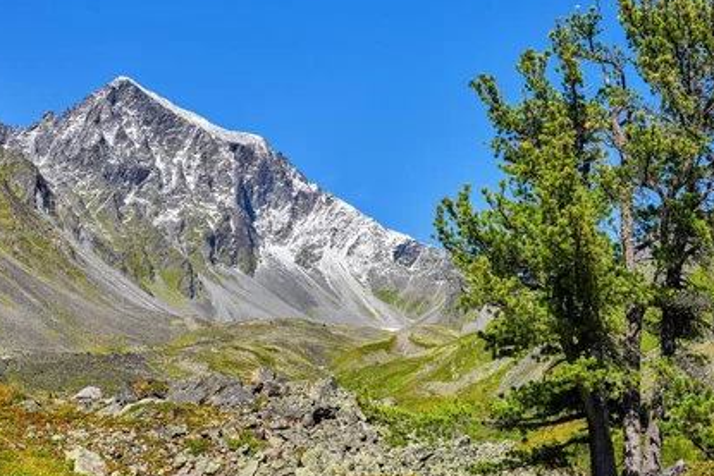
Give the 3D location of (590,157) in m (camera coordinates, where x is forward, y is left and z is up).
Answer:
(23.26, -7.70, 2.66)

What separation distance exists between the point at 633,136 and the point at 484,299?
21.5 ft

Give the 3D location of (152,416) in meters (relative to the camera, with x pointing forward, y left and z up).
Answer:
(53.87, 15.19, -13.31)

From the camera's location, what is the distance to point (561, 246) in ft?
57.6

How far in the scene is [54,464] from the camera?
40.3 metres

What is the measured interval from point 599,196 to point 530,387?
5.77 m

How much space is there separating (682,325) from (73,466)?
33704 millimetres

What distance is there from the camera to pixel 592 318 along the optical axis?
18.8 metres

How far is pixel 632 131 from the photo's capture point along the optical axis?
20000mm

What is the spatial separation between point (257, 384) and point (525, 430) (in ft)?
176

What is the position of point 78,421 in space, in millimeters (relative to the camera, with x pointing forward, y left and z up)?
(51462, 19687, -13031)

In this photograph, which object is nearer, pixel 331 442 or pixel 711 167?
pixel 711 167

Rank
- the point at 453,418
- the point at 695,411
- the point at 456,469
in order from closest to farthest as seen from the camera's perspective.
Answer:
the point at 695,411 → the point at 453,418 → the point at 456,469

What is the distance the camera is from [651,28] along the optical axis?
21733 mm

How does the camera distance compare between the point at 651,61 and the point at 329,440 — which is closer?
the point at 651,61

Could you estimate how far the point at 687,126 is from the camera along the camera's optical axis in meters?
21.0

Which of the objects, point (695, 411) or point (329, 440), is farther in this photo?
point (329, 440)

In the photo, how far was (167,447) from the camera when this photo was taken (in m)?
46.1

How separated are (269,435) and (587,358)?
112 ft

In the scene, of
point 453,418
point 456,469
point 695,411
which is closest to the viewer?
point 695,411

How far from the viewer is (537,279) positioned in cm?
1987

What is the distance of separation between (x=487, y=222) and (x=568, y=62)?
7.01 meters

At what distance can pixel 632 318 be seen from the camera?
70.7ft
